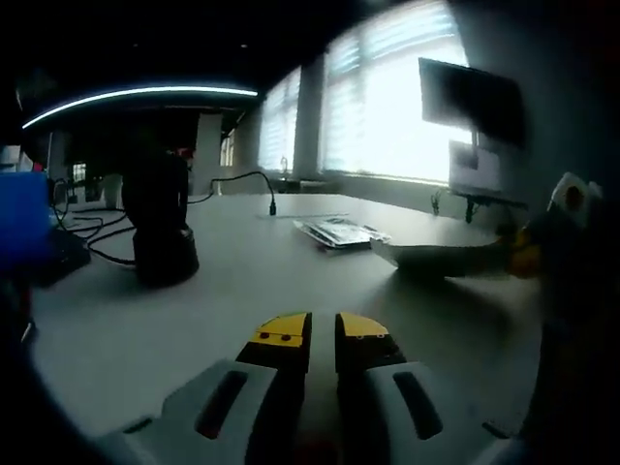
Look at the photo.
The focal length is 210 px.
What's the depth to the spot at <172, 156> (centimetres)? about 17 cm
Estimate how far from the lens the spot at <446, 309> is. I need it in centimetres. about 17 cm
Is it the case that the spot at <397, 68> is closer to the camera than the spot at <297, 116>? Return a boolean. true
Given the spot at <297, 152> and the spot at <346, 165>, return the one farther from the camera. the spot at <297, 152>
